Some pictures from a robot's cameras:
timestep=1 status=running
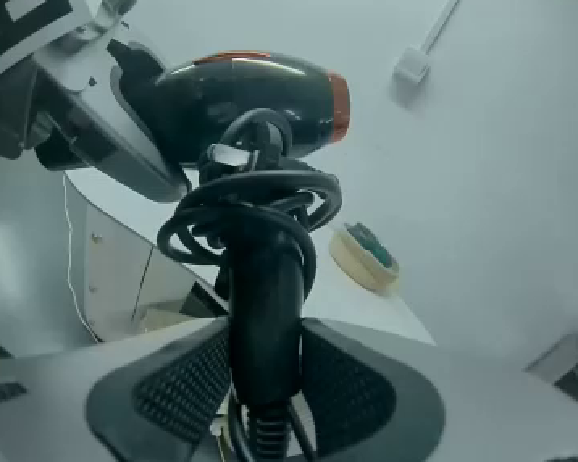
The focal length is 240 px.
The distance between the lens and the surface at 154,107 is 124 millimeters.
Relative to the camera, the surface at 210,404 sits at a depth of 86 millimeters.
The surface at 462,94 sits 598 millimeters from the camera.
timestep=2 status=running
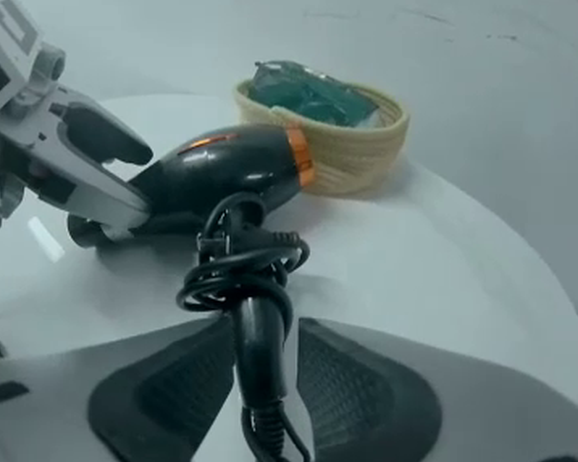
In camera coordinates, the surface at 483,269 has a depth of 206 millimeters.
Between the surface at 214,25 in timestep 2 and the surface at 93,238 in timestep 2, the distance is 428 millimeters.
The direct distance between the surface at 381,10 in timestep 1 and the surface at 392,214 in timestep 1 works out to 682 millimeters.
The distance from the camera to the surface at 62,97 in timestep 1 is 76 millimeters.
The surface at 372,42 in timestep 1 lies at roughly 640 millimeters from the camera.
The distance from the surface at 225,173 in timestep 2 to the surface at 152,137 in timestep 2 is 299 millimeters.
